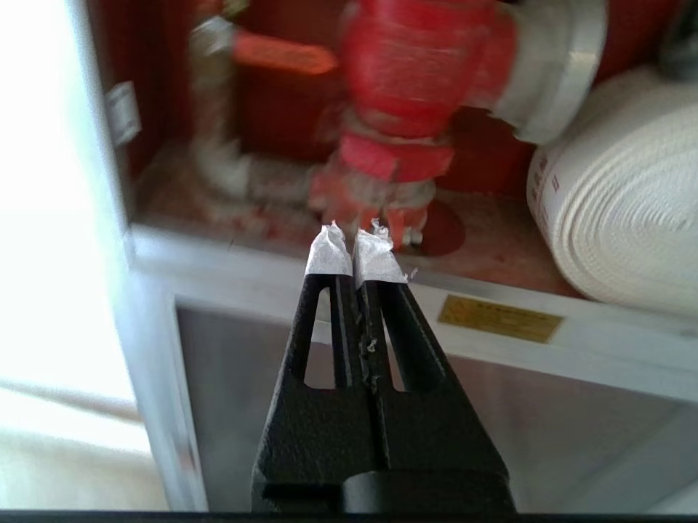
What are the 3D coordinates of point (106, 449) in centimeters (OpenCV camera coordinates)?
(-60.4, 47.1, 113.0)

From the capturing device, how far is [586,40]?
0.297m

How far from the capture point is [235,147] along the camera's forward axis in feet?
1.361

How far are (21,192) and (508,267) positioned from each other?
26.53 inches

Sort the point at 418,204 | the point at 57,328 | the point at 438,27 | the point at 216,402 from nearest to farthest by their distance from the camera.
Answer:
the point at 438,27 → the point at 418,204 → the point at 216,402 → the point at 57,328

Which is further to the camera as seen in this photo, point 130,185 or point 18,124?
point 18,124

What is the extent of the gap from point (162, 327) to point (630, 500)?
0.570 m

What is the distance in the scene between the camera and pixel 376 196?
0.388 m

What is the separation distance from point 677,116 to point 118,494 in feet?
4.245

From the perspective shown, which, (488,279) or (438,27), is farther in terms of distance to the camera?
(488,279)

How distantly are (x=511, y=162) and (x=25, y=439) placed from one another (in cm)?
132.9

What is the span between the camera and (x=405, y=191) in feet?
1.265

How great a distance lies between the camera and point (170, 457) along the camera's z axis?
678 millimetres

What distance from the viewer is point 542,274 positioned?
0.420 meters

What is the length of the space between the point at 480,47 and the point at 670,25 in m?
0.165

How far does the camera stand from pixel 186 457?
67.2 cm

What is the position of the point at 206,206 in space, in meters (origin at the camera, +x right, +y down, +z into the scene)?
(-0.132, -0.051, 0.433)

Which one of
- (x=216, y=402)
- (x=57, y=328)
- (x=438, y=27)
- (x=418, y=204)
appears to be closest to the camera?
(x=438, y=27)

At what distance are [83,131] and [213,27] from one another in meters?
0.116

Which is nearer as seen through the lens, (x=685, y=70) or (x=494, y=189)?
(x=685, y=70)

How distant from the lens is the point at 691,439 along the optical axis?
47.2 centimetres

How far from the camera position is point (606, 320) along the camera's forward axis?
0.383 meters

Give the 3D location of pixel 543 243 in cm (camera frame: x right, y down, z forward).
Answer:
(17.9, -1.6, 45.3)
